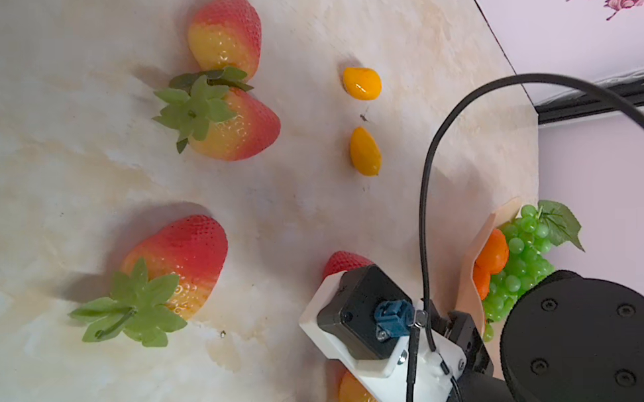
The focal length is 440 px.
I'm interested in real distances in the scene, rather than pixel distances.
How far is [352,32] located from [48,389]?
0.308 m

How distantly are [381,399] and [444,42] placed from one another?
43.6 centimetres

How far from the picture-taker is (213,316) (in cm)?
25.5

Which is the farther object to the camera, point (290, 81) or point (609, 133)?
point (609, 133)

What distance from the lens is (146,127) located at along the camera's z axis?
23.7 centimetres

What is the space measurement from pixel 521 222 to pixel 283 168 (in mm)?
337

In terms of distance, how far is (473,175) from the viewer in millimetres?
564

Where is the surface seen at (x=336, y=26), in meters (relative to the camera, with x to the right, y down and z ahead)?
(0.015, -0.133, 0.366)

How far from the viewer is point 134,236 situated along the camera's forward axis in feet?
0.746

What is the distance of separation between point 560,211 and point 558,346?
398 mm

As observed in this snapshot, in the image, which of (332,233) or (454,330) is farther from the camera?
(332,233)

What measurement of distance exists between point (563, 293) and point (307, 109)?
0.216 meters

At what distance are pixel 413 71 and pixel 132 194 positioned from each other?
0.322m

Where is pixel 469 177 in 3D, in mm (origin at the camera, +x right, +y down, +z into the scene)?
(193, -28, 553)

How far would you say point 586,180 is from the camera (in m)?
0.836

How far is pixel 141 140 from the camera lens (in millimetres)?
234

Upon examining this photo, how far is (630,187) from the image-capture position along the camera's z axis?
2.559ft

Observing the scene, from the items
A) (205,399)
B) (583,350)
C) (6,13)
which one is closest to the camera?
(583,350)

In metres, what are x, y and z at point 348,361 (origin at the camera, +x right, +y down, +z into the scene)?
(0.013, 0.069, 0.203)

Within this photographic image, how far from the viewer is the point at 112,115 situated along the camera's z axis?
0.738 ft

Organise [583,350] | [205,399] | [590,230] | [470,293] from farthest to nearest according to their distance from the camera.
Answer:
[590,230], [470,293], [205,399], [583,350]

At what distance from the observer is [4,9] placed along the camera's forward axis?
0.651 ft

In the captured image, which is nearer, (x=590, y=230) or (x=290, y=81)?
(x=290, y=81)
